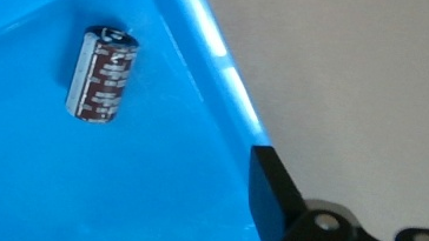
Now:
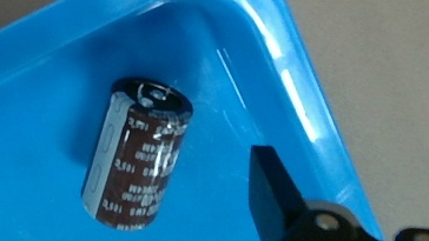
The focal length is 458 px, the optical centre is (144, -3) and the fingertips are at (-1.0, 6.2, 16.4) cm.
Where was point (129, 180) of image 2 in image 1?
[95, 88]
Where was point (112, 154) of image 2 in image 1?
[85, 72]
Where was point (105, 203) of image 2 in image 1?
[81, 105]
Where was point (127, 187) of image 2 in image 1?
[95, 93]
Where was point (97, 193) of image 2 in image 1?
[75, 99]
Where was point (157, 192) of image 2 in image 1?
[115, 97]
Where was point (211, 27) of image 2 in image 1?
out of view
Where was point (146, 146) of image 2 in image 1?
[107, 65]
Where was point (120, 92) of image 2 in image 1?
[90, 32]
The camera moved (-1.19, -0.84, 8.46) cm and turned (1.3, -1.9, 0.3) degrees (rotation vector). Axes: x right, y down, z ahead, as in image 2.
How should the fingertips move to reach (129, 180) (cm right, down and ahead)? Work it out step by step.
In image 1: (95, 88)
Lens distortion: small
With the camera's turn undone = (95, 88) rotated by (-1.3, 1.9, -0.3) degrees = (111, 99)
Disparity in y = 99 - 180 = -81 px
Pixels from centre = 99 - (-3) = 102 px
Depth = (focal length * move down - pixels from centre * move ahead) / disparity = (458 * (-0.84) - 102 * 8.46) / (-81) = (-384.72 - 862.92) / (-81) = -1247.64 / (-81) = 15.4 cm
Right of the camera = (x - centre x) * depth / focal length = (129 - 144) * 15.4 / 458 = -0.5 cm
Down from the camera = (y - centre y) * depth / focal length = (180 - (-3)) * 15.4 / 458 = 6.2 cm
Offset = (right, down, depth) - fingertips = (-0.5, 6.2, 15.4) - (-1.0, 6.2, 16.4) = (0.5, 0.0, -1.0) cm
Between the fingers? yes
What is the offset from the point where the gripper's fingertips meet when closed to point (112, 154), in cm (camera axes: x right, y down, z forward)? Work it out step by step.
In image 1: (85, 72)
Lens distortion: small
With the camera's turn undone = (85, 72) rotated by (-1.3, 1.9, -0.3) degrees = (101, 83)
Disparity in y = 83 - 154 = -71 px
Pixels from centre = 83 - (-3) = 86 px
Depth = (focal length * move down - pixels from centre * move ahead) / disparity = (458 * (-0.84) - 86 * 8.46) / (-71) = (-384.72 - 727.56) / (-71) = -1112.28 / (-71) = 15.7 cm
Right of the camera = (x - centre x) * depth / focal length = (112 - 144) * 15.7 / 458 = -1.1 cm
Down from the camera = (y - centre y) * depth / focal length = (154 - (-3)) * 15.7 / 458 = 5.4 cm
Offset = (right, down, depth) - fingertips = (-1.1, 5.4, 15.7) - (-1.0, 6.2, 16.4) = (-0.1, -0.8, -0.7) cm
Between the fingers? yes
